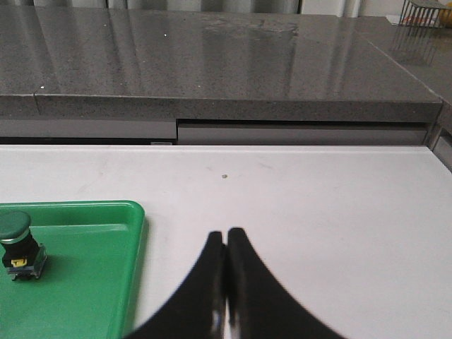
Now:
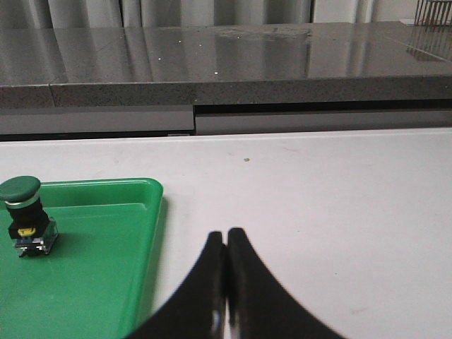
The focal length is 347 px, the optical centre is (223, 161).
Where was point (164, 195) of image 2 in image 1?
[145, 216]
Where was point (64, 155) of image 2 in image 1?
[50, 163]
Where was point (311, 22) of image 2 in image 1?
[298, 12]
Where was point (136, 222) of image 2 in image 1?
[119, 244]
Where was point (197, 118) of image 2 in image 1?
[179, 128]
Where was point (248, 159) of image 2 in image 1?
[226, 176]
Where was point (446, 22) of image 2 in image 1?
[430, 23]
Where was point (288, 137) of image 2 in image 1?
[265, 151]
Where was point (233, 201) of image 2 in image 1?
[209, 224]
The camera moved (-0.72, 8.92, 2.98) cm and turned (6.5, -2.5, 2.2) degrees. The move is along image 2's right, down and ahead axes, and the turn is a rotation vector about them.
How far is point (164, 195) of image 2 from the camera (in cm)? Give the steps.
Match in image 1: (145, 216)
Lens distortion: small
Corrected for the turn = (145, 216) rotated by (-6.5, 2.5, -2.2) degrees = (162, 259)
Shift in y = 259 - 195 = 64 px
Pixels from centre = 259 - 161 = 98 px
Depth = (focal length * move down - pixels from centre * move ahead) / shift = (347 * 8.92 - 98 * 2.98) / 64 = (3095.24 - 292.04) / 64 = 2803.2 / 64 = 43.8 cm
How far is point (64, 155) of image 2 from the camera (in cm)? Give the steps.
Match in image 1: (50, 163)
Lens distortion: small
Corrected for the turn = (50, 163) rotated by (-6.5, 2.5, -2.2) degrees = (68, 208)
Shift in y = 208 - 155 = 53 px
Pixels from centre = 208 - 161 = 47 px
Depth = (focal length * move down - pixels from centre * move ahead) / shift = (347 * 8.92 - 47 * 2.98) / 53 = (3095.24 - 140.06) / 53 = 2955.18 / 53 = 55.8 cm
